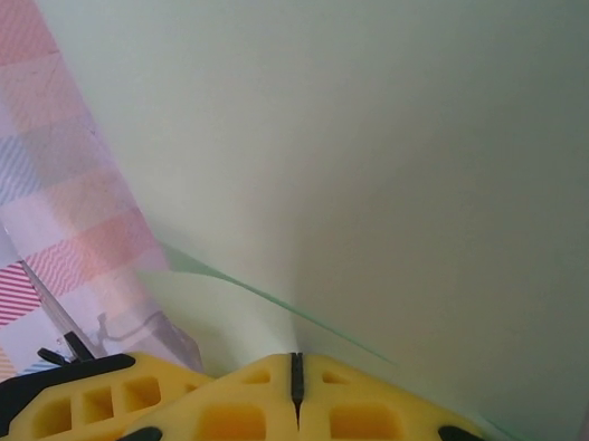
Operator: What's the camera's distance to point (310, 180), in centimeters?
Robot: 6.7
Operator: Distance, point (310, 180) to point (257, 247), in centimeters?
Robot: 2.6
Operator: Compute the depth of point (560, 128) in camera coordinates. Answer in centimeters.
Robot: 3.8
Operator: Guess how far point (257, 247) is from the lens. Answer in centimeters.
Robot: 8.9
Operator: How far does point (116, 92) lie from the point of view of this shot, in centimeters?
Robot: 10.5
Operator: Which has more distance from the camera: point (173, 252) or point (359, 275)?
Robot: point (173, 252)
Operator: depth of point (86, 238)
Answer in centimeters.
Robot: 20.9
